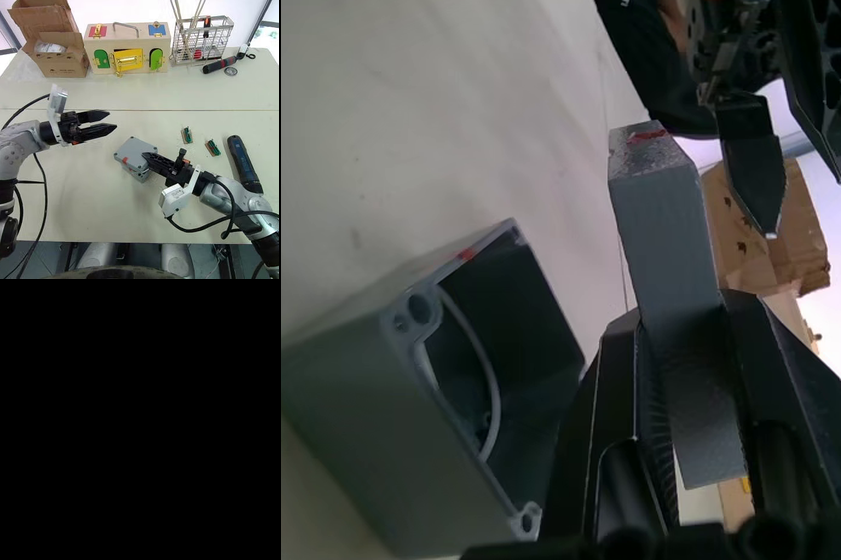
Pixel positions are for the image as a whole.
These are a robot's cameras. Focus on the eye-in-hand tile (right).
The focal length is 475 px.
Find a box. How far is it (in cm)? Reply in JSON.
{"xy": [421, 392], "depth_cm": 10.1}
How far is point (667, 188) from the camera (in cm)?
7.9
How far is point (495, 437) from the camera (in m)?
0.170
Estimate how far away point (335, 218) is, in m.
0.139
